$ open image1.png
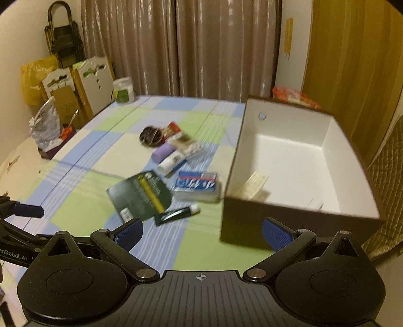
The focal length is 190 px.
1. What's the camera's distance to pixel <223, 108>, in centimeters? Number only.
63.8
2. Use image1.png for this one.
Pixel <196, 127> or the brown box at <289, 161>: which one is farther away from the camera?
pixel <196, 127>
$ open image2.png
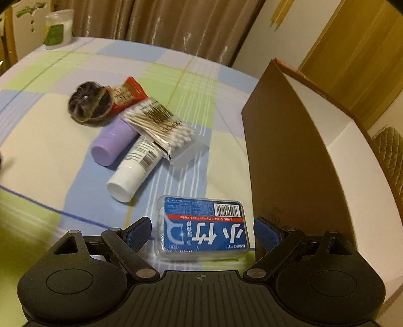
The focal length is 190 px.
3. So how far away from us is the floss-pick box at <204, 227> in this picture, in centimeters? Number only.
15.7
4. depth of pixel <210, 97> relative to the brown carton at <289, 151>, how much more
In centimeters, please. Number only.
15.8
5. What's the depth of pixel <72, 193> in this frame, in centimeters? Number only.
15.7
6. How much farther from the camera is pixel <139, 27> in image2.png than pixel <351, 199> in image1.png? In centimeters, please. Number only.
69.2
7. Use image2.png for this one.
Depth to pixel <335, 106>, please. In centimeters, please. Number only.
28.8
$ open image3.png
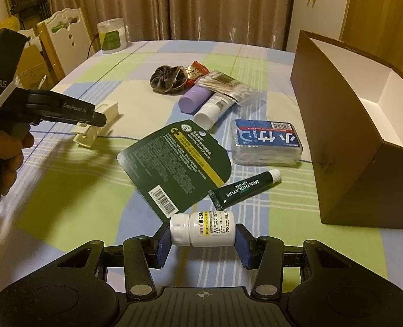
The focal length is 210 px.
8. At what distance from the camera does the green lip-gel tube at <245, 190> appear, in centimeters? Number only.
21.4
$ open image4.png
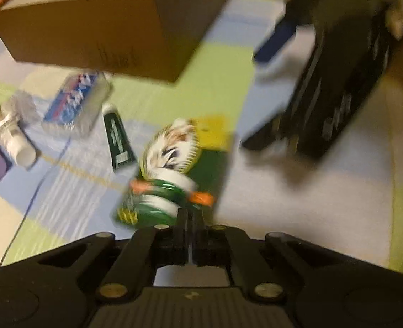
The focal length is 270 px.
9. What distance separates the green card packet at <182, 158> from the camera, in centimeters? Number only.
19.3
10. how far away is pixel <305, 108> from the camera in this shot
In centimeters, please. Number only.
13.7
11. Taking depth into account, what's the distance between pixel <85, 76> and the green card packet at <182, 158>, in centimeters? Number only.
18.0
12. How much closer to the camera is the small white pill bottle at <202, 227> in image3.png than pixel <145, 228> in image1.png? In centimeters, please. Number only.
17.7
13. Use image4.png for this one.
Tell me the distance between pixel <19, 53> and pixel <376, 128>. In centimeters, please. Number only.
53.4
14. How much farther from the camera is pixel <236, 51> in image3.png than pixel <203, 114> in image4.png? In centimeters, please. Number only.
24.2
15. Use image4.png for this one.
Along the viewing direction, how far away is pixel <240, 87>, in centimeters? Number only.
28.7
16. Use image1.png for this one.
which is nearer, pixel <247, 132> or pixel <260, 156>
pixel <260, 156>
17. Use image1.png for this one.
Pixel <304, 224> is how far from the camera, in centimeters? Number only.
20.4
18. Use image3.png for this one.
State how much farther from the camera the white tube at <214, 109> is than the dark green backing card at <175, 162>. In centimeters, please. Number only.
6.0
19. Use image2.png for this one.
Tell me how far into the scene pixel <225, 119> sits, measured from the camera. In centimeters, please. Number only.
30.4
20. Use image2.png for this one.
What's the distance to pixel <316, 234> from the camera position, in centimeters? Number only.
11.5
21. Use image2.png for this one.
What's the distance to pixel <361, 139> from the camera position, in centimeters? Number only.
27.8
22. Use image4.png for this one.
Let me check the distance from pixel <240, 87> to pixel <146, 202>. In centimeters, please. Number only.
17.7
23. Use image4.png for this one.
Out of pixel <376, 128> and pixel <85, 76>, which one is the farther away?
pixel <85, 76>
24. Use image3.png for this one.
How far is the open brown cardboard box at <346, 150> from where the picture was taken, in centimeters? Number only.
16.1
